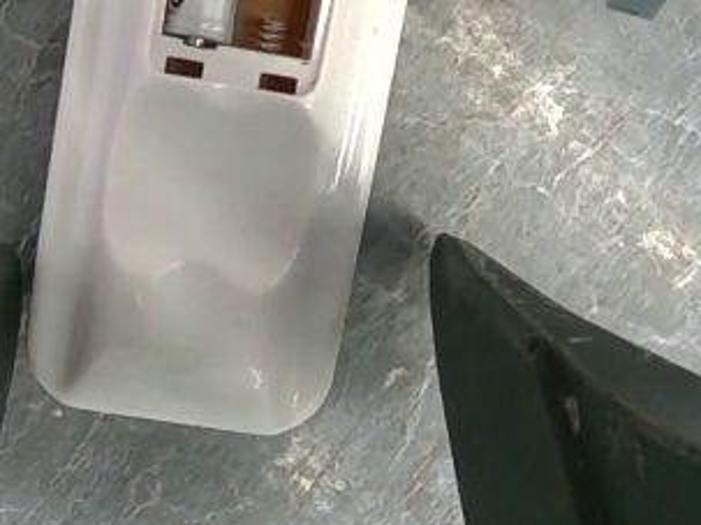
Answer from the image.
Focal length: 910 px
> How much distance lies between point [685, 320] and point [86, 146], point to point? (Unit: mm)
~110 millimetres
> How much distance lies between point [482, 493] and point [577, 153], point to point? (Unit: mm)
~63 millimetres
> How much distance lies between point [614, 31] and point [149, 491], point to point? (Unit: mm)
~113 millimetres
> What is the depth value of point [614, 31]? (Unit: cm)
~15.5 centimetres
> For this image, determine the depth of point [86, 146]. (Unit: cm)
~12.5 centimetres
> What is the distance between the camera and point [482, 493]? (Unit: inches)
~5.0 inches
